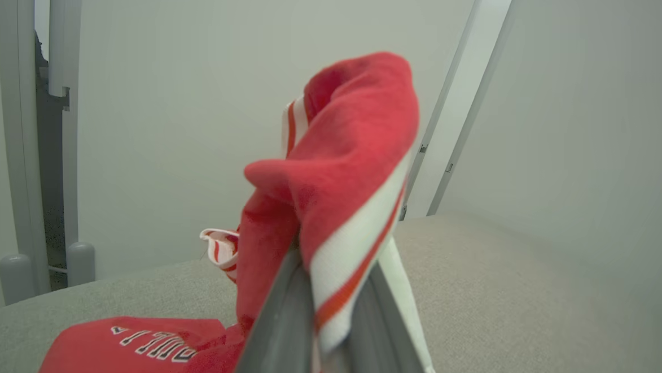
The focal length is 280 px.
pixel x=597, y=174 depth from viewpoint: 25.6 inches
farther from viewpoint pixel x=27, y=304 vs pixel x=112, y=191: pixel x=112, y=191
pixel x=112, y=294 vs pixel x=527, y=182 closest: pixel x=112, y=294
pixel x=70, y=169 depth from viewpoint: 16.5 inches
